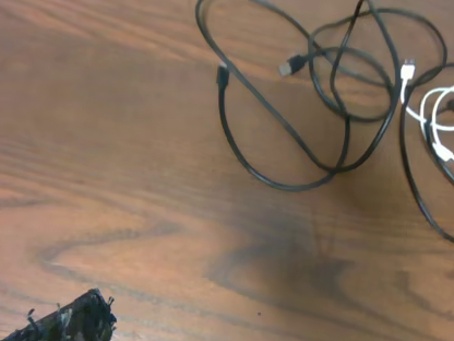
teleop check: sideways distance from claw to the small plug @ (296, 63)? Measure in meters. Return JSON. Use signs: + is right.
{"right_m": 0.016}
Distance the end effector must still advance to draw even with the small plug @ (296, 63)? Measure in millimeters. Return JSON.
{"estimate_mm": 352}
